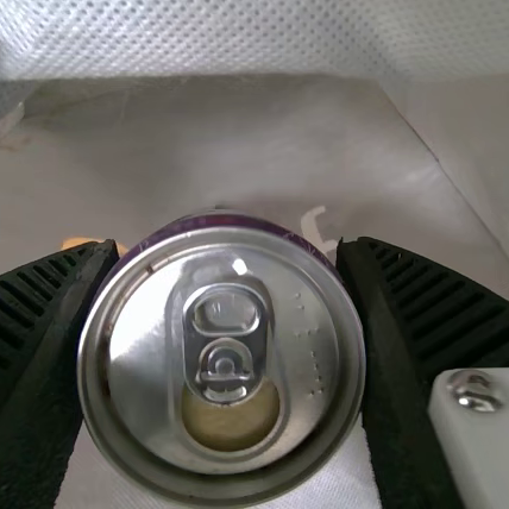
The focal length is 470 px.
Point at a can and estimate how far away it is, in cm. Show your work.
Position in the image: (221, 357)
Edge pixels: (93, 304), (355, 420)
Apparent size = sqrt((355 - 93)^2 + (420 - 304)^2) = 287 px
True size: about 5.5 cm
Depth = focal length * true size / apparent size = 470 * 5.5 / 287 = 9.0 cm
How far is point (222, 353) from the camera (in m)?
0.087
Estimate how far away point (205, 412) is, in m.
0.089
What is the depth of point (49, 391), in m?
0.078
